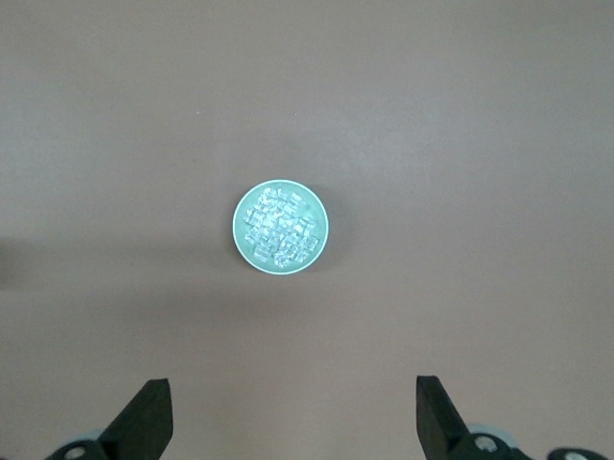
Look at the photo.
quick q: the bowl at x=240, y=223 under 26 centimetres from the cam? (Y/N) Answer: N
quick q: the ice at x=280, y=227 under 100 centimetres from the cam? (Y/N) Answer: Y
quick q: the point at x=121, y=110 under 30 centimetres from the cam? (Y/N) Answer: N
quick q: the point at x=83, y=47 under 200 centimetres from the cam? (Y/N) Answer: Y
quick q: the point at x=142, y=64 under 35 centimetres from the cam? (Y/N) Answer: N
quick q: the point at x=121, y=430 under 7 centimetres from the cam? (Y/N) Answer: N
